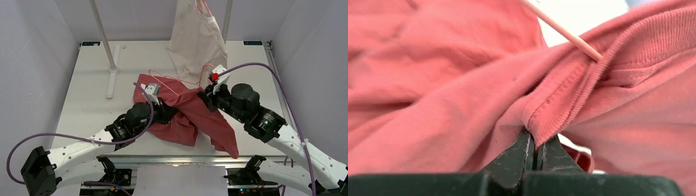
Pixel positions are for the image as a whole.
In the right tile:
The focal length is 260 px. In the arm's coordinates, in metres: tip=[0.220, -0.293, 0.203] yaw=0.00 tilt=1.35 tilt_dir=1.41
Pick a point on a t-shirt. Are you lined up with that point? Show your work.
T-shirt: at (561, 96)
Going straight down, the gripper lands at: (540, 130)
Gap right in the image ≈ -0.010 m (measured parallel to the ground, though from here the point appears right of the landing spot)
Gap up in the image ≈ 0.007 m
Image right, in the arm's axes = (cos(yaw), sin(yaw)) = (cos(0.00), sin(0.00)) = (1.000, 0.000)
Image up, in the arm's axes = (-sin(yaw), cos(yaw)) = (0.000, 1.000)
Move = gap right × image right + gap up × image up = -0.010 × (1.000, 0.000) + 0.007 × (0.000, 1.000) = (-0.010, 0.007) m
Target = tip + move = (0.220, -0.293) + (-0.010, 0.007) = (0.210, -0.286) m
Distance to move = √((-0.010)² + 0.007²) = 0.012 m
Lined up (within 0.02 m)? 0.012 < 0.02, so yes
